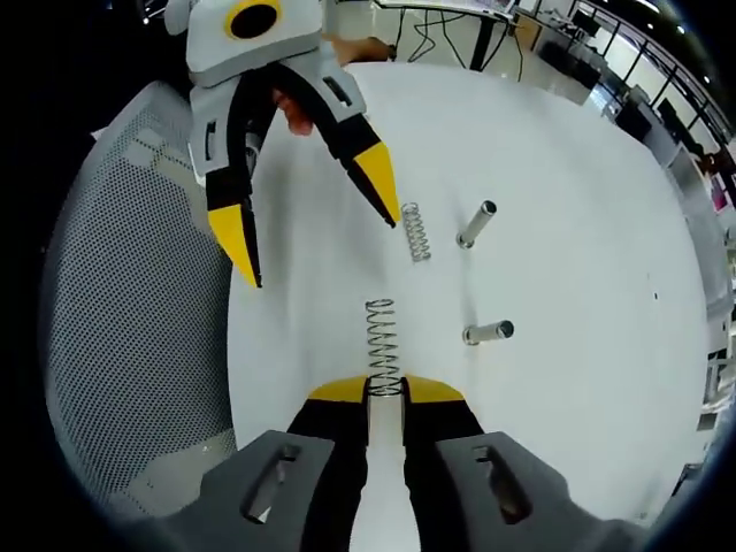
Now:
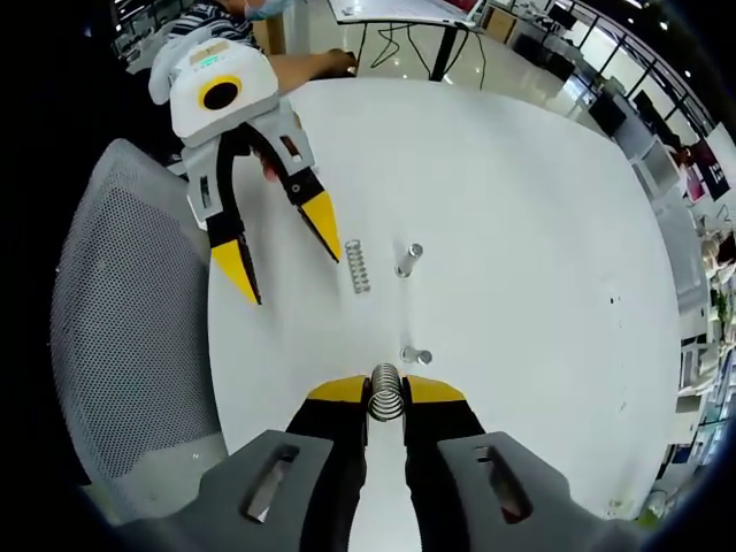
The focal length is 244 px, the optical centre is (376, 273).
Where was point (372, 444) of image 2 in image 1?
hidden
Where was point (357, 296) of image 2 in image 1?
[414, 265]
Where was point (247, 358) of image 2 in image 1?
[274, 334]
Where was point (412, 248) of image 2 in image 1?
[485, 205]
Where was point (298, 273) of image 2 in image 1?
[345, 236]
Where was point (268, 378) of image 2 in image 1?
[298, 360]
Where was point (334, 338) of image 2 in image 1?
[385, 313]
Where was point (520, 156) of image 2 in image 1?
[565, 145]
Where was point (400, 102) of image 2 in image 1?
[446, 85]
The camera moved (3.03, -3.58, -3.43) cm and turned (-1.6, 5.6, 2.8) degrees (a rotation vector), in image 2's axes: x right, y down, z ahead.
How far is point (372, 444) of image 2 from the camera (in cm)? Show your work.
Same point in image 1: hidden, so can't triangulate
Estimated depth ≈ 19.4 cm
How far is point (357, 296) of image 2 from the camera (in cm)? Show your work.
Same point in image 1: (414, 265)
Lens distortion: small
With the camera's turn undone = (414, 265) rotated by (1.6, -5.6, -2.8) degrees = (389, 257)
Disparity in y = 257 − 296 = -39 px
Pixels from centre = 257 − 273 = -16 px
Depth = (focal length × move down − pixels from centre × move ahead) / disparity = (244 × (-3.58) − (-16) × (-3.43)) / (-39) = (-873.52 − 54.88) / (-39) = -928.4 / (-39) = 23.8 cm
